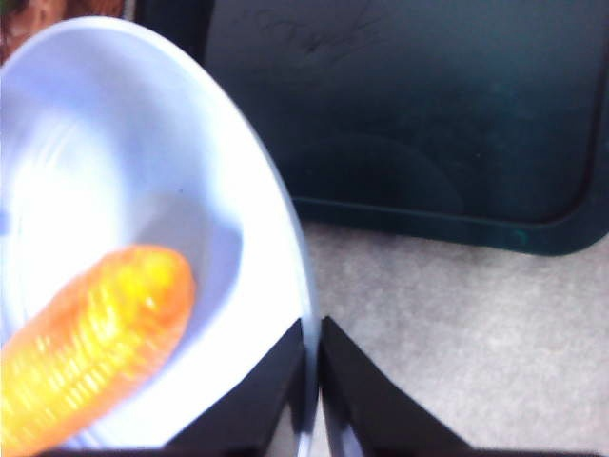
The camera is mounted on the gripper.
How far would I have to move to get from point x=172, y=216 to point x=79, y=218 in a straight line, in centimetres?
I'd say 5.8 centimetres.

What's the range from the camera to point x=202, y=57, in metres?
Maybe 0.252 metres.

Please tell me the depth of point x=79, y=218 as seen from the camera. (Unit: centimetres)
18.1 centimetres.

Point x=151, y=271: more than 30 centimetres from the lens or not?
No

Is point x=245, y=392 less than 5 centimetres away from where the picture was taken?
No

